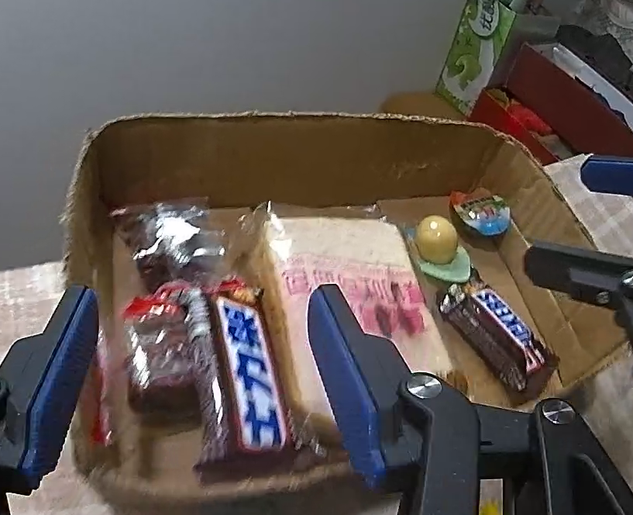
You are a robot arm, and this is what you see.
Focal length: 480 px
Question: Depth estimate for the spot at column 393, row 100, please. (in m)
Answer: Estimated at 0.895 m.

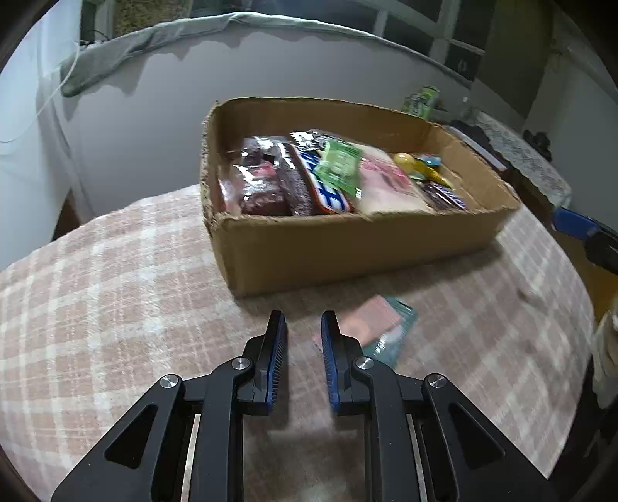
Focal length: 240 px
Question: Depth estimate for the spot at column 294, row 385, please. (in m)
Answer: Estimated at 0.109 m.

